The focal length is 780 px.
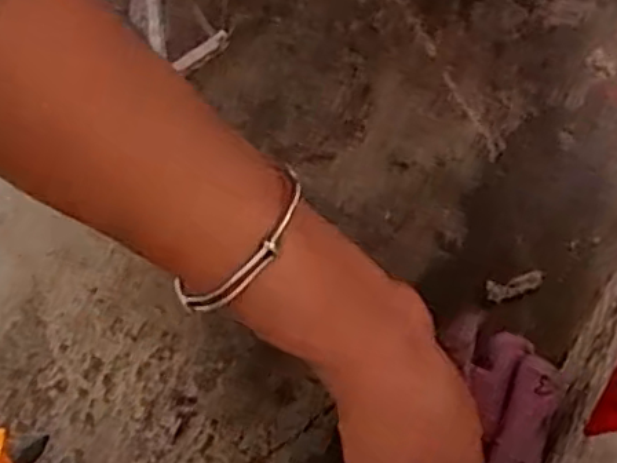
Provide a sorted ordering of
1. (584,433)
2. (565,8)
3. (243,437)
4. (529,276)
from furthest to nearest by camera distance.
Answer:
(565,8), (529,276), (243,437), (584,433)

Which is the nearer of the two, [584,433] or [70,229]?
[584,433]

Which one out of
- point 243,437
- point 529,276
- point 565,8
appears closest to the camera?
point 243,437

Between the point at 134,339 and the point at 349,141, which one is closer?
the point at 134,339

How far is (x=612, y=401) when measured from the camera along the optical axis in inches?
12.80

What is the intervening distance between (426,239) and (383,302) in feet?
0.515

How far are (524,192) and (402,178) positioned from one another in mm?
70

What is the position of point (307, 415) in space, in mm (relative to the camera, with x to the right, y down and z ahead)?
(0, 97, 408)

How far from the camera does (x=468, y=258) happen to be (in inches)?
17.59

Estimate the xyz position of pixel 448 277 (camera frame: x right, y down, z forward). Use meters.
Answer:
(0.077, 0.026, 0.442)

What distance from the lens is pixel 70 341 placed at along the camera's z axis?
0.408m

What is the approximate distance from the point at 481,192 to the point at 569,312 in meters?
0.083

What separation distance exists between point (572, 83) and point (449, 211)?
0.115m

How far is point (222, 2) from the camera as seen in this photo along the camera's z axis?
18.94 inches

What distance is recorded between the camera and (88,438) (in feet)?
1.286

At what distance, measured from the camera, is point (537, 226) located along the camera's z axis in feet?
1.501

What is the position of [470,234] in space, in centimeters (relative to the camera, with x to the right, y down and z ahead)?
(9.1, 0.2, 45.2)

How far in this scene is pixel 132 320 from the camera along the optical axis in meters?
0.415

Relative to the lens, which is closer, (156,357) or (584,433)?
(584,433)

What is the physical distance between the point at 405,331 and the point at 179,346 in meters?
0.157

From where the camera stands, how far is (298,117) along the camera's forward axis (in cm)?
46.9

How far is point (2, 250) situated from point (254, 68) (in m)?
0.184

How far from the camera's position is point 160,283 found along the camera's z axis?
423mm
